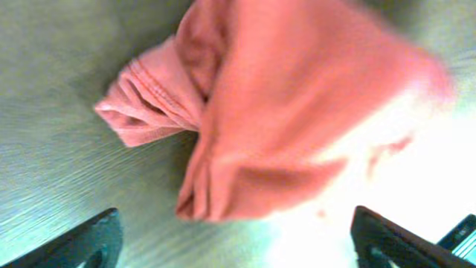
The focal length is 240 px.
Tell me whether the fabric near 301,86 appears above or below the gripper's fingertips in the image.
above
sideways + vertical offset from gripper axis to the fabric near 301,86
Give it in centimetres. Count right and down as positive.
(+4.3, -2.9)
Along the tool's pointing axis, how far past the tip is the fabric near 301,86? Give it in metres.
0.093
